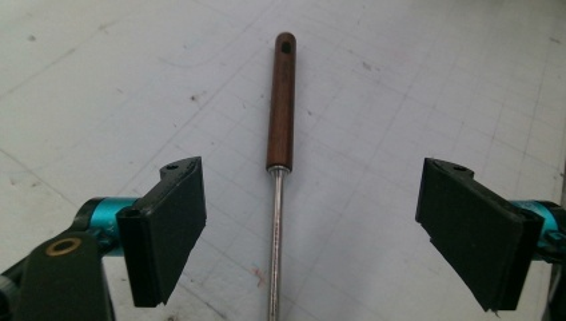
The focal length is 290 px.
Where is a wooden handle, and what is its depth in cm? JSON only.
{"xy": [282, 115], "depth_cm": 20.0}
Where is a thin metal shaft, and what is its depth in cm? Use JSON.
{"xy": [278, 171], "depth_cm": 18.4}
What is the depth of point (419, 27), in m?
0.278
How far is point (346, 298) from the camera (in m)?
0.161
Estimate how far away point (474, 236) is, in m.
0.076
